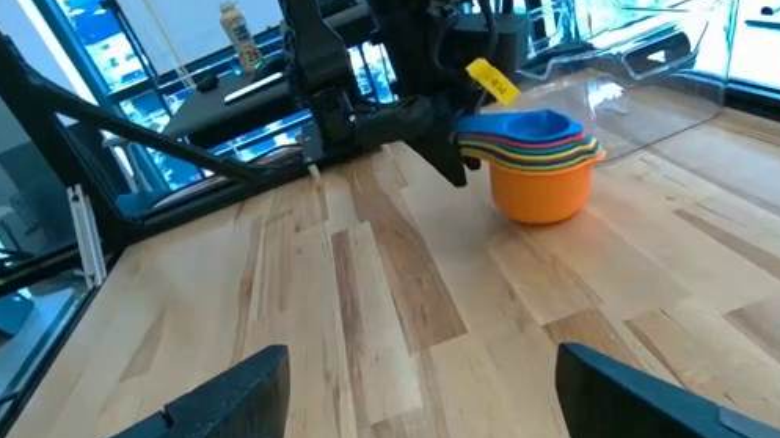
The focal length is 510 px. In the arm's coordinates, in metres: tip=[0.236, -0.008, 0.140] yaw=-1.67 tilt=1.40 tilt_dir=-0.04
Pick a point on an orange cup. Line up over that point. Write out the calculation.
Orange cup: pixel (540, 192)
Where the gripper would land: below the image
Offset right in the image: about 0.085 m
Offset up in the image: about 0.292 m
Image right, in the arm's axes = (cos(yaw), sin(yaw)) = (cos(-1.67), sin(-1.67)) = (-0.099, -0.995)
Image up, in the arm's axes = (-sin(yaw), cos(yaw)) = (0.995, -0.099)
Move = offset right * image right + offset up * image up = 0.085 * (-0.099, -0.995) + 0.292 * (0.995, -0.099) = (0.282, -0.113) m
New position = tip + move = (0.236, -0.008) + (0.282, -0.113) = (0.518, -0.121) m
Length of the move = sqrt(0.282^2 + (-0.113)^2) = 0.304 m
Lined up before moving (within 0.02 m)? 0.304 >= 0.02, so no
